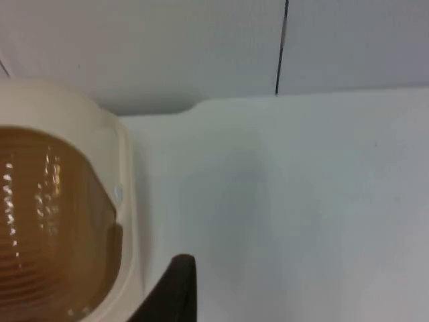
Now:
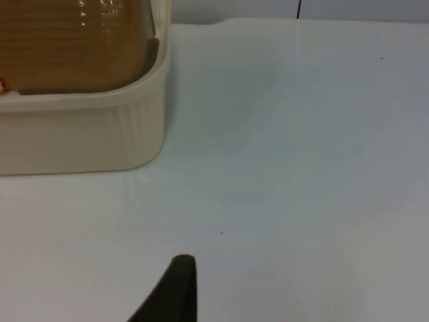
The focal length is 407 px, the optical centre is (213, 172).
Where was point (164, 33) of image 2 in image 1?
[127, 214]
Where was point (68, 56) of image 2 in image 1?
[11, 302]
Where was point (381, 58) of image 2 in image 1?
[373, 144]
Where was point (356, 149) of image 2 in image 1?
[358, 286]
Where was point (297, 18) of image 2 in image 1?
[275, 94]
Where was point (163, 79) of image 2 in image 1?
[131, 278]
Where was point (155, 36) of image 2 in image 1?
[116, 220]
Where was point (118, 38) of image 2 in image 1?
[70, 263]
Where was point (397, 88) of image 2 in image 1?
[394, 187]
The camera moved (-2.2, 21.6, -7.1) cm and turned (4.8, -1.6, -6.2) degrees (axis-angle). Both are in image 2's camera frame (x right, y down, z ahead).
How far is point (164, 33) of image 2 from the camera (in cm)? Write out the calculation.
In image 1: (127, 214)
Lens distortion: small
Corrected for the turn = (127, 214) rotated by (-4.8, 1.6, 6.2) degrees = (132, 239)
Shift in y = 239 - 33 = 206 px
Pixels from centre = 239 - 172 = 67 px
Depth = (focal length * move down - pixels from centre * move ahead) / shift = (407 * 21.6 - 67 * (-7.1)) / 206 = (8791.2 - (-475.7)) / 206 = 9266.9 / 206 = 45.0 cm
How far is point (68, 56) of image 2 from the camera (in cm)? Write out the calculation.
In image 1: (11, 302)
Lens distortion: small
Corrected for the turn = (11, 302) rotated by (-4.8, 1.6, 6.2) degrees = (5, 316)
Shift in y = 316 - 56 = 260 px
Pixels from centre = 316 - 172 = 144 px
Depth = (focal length * move down - pixels from centre * move ahead) / shift = (407 * 21.6 - 144 * (-7.1)) / 260 = (8791.2 - (-1022.4)) / 260 = 9813.6 / 260 = 37.7 cm
